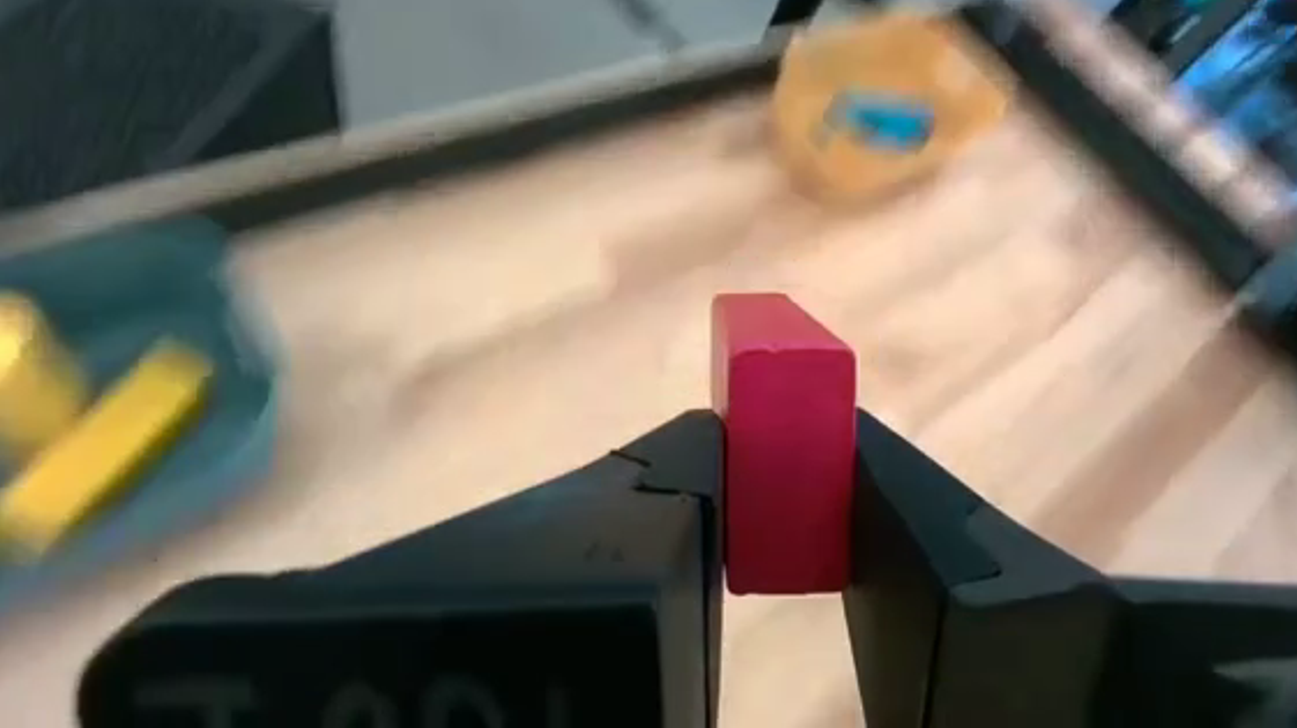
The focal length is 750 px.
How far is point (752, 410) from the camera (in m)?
0.087
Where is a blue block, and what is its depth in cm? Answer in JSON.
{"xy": [884, 119], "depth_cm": 51.3}
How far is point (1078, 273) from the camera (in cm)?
52.3
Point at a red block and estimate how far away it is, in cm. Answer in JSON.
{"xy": [784, 440], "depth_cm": 8.7}
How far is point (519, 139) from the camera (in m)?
0.423
